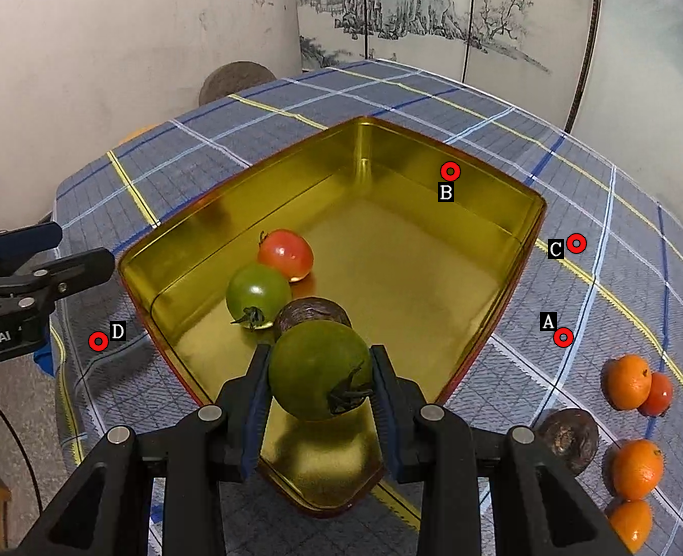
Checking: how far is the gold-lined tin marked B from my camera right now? 235 mm
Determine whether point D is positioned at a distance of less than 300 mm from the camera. yes
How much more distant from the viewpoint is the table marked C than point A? 56 mm
